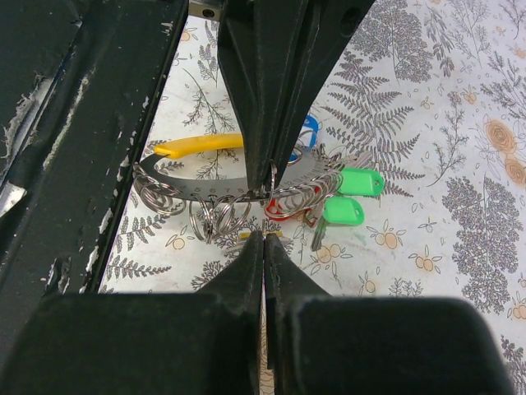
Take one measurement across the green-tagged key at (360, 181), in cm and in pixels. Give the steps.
Physical size ≈ 2.1 cm
Edges: (360, 195), (361, 168)
Size in the image = √((361 - 360)² + (195 - 168)²) = 27 px
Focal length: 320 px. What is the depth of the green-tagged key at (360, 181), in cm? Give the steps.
Distance from the camera = focal length · physical size / size in the image = 320 · 2.1 / 27 = 24.9 cm
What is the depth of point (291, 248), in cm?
22.6
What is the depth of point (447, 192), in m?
0.286
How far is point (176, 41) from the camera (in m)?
0.259
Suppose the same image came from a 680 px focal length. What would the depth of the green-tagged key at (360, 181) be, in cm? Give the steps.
Distance from the camera = focal length · physical size / size in the image = 680 · 2.1 / 27 = 52.9 cm
